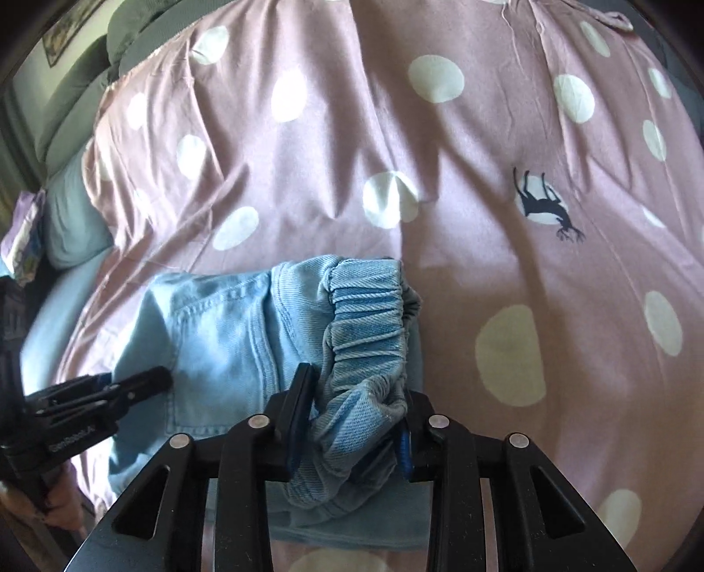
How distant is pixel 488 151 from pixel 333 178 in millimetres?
172

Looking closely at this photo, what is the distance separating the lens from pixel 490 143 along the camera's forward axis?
22.6cm

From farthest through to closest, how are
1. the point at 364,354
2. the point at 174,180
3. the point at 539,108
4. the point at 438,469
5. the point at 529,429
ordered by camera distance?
the point at 174,180
the point at 539,108
the point at 529,429
the point at 364,354
the point at 438,469

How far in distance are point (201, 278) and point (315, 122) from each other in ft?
0.68

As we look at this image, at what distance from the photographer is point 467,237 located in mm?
228

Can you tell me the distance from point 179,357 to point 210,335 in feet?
0.12

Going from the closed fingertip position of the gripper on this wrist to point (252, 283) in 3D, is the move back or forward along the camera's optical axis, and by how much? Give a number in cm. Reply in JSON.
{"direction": "forward", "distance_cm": 3.6}

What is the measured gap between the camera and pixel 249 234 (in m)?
0.30

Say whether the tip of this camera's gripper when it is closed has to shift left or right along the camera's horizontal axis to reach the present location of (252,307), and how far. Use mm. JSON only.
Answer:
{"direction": "left", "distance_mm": 61}

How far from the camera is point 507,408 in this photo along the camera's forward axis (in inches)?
5.58

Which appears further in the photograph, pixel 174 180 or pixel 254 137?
pixel 174 180

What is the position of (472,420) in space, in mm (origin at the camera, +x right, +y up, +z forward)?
(74, -72, 143)

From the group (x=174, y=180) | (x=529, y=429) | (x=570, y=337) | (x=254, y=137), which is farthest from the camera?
(x=174, y=180)

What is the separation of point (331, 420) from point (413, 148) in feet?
0.85

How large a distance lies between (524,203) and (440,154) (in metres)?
0.11

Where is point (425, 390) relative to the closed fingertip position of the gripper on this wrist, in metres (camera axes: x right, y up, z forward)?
(0.045, -0.019, 0.031)

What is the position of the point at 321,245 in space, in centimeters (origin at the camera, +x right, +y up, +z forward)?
(-2.9, 5.4, 25.6)

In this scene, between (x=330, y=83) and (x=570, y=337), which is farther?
(x=330, y=83)

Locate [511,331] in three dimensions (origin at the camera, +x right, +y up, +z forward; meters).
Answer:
(0.115, -0.021, 0.171)

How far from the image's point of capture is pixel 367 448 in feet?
0.28

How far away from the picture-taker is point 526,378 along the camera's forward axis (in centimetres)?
14.9

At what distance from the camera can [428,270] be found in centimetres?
21.3

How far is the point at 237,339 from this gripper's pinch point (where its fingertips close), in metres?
0.08

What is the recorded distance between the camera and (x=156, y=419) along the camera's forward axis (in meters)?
0.14

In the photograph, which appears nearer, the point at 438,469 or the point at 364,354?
the point at 438,469

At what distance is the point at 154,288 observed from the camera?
19.1 centimetres

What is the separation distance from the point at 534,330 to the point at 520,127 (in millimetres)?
237
